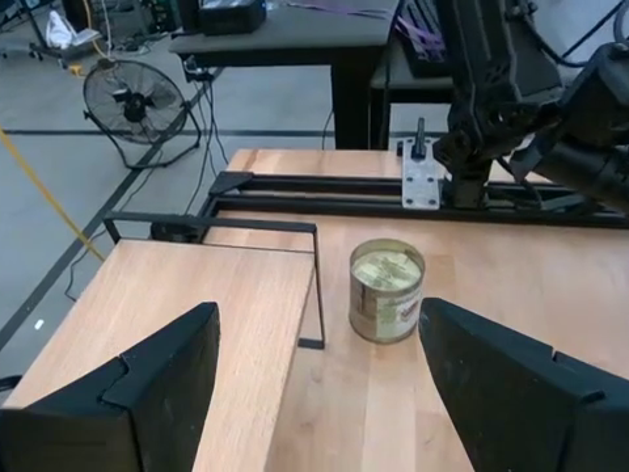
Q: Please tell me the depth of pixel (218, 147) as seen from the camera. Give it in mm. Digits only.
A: 2503
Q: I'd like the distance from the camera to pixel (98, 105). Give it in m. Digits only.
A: 2.218
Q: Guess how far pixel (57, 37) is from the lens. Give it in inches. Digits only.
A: 149.7
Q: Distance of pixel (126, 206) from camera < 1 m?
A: no
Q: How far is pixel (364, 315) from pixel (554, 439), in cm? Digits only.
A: 39.0
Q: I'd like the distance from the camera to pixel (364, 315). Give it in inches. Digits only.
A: 17.8
